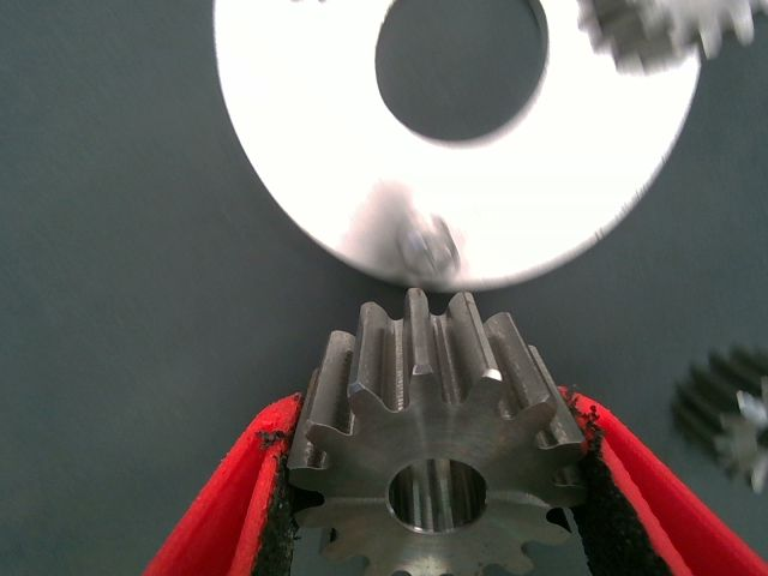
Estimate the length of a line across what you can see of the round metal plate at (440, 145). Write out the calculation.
Actual size ≈ 12.7 cm
Edge pixels: (243, 145), (672, 145)
Size in pixels = 672 − 243 = 429 px
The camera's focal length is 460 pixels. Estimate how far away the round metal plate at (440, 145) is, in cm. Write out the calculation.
Depth = focal length × actual size ÷ size in pixels = 460 × 12.7 ÷ 429 = 13.6 cm
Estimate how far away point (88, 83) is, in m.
0.137
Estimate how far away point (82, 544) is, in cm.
18.2
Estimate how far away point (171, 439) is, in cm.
17.0
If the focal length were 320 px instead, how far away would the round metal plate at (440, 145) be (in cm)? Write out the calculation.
Depth = focal length × actual size ÷ size in pixels = 320 × 12.7 ÷ 429 = 9.5 cm
